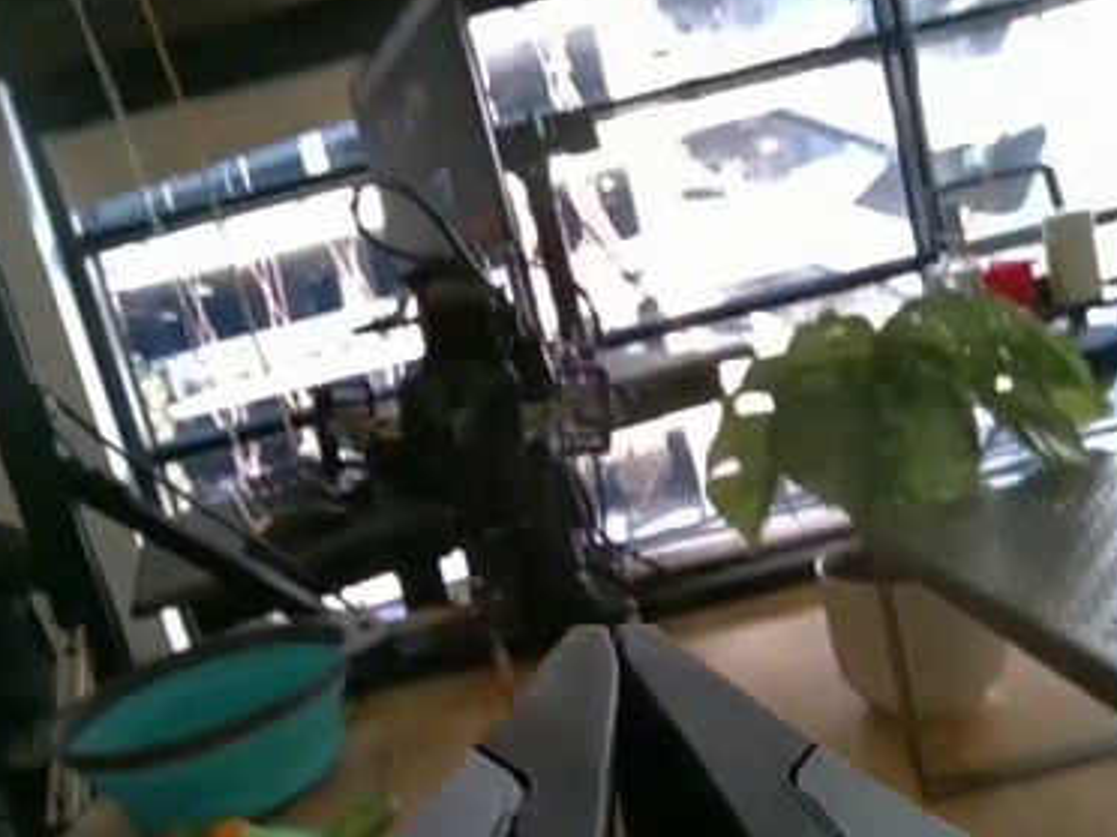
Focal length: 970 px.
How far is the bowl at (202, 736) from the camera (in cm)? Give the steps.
True size ≈ 15.3 cm
Edge pixels: (84, 778), (340, 693)
Apparent size = √((340 − 84)² + (778 − 693)²) = 270 px
Distance = focal length × true size ÷ apparent size = 970 × 15.3 ÷ 270 = 55.0 cm
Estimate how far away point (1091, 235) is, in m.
2.340
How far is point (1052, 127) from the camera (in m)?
3.741
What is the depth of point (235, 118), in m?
3.738
